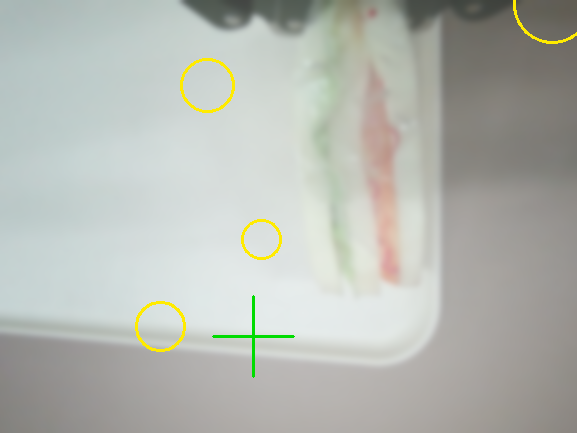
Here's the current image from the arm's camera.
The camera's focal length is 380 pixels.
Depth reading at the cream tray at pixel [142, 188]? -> It's roughly 25.6 cm from the lens.
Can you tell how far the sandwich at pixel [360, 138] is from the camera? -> Estimated at 11.5 cm.
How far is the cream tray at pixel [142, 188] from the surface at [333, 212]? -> Best guess: 17.2 cm.
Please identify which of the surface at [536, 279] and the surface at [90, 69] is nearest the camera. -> The surface at [536, 279], I think.
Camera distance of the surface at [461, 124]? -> That's 21.9 cm.
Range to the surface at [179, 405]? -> Close to 25.2 cm.
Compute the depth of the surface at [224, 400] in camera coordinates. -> Approximately 24.6 cm.
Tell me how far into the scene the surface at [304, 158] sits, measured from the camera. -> Maybe 12.1 cm.
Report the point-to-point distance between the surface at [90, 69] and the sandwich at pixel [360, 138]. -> ~23.2 cm
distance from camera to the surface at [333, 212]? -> Depth: 12.7 cm.
